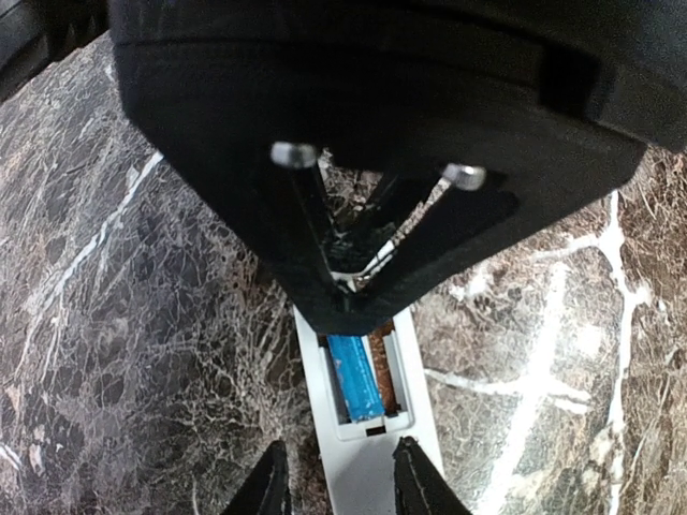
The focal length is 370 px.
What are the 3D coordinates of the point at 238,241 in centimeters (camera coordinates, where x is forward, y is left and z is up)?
(14.6, 3.9, 0.7)

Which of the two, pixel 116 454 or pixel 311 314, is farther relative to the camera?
pixel 116 454

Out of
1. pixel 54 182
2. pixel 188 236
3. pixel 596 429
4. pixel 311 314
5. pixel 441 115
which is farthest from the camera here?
pixel 54 182

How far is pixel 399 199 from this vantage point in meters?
0.093

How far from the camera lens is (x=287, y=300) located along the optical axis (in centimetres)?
13.6

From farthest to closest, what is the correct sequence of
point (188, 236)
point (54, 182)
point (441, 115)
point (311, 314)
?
1. point (54, 182)
2. point (188, 236)
3. point (311, 314)
4. point (441, 115)

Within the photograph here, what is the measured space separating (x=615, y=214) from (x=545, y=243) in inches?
1.70

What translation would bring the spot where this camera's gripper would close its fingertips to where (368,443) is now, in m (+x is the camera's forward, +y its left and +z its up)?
(0.007, -0.008, 0.000)

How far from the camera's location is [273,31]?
0.088 feet

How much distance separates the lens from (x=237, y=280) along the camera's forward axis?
14.1 cm

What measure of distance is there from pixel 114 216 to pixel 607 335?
8.92 inches

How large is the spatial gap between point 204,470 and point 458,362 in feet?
0.340

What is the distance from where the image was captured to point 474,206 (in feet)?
0.176

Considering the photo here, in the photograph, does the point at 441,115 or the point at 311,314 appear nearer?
the point at 441,115

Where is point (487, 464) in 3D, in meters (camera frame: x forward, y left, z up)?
(0.109, -0.054, -0.073)

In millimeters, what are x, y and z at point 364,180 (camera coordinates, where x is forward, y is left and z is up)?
(148, -12, 32)

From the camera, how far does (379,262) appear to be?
120 mm

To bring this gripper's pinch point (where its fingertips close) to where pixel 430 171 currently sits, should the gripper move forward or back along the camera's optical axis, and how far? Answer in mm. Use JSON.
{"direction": "back", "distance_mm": 52}

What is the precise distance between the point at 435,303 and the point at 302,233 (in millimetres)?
83

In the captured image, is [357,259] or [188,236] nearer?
[357,259]

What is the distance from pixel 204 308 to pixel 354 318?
7.7 cm

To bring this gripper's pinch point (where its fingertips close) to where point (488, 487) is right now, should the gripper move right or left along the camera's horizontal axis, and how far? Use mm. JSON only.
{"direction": "right", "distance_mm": 53}

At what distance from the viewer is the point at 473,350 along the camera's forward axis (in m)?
0.123

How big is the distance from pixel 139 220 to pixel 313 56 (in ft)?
0.511

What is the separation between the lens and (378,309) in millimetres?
83

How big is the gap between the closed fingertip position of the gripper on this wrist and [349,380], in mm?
22

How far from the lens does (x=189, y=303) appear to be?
0.460 feet
